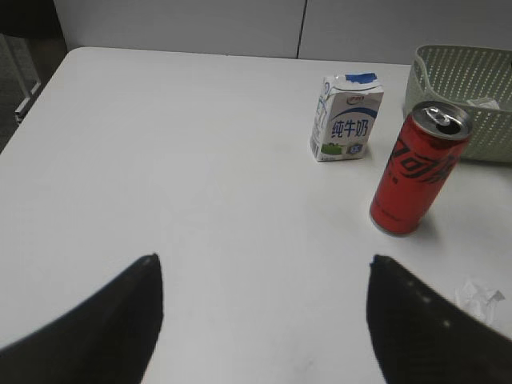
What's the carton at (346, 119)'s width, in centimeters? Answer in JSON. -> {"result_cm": 6.8}
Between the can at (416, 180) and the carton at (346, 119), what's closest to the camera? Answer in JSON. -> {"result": "can"}
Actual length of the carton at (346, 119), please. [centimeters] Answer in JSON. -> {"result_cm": 10.7}
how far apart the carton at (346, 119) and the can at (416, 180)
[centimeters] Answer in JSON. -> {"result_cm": 12.3}
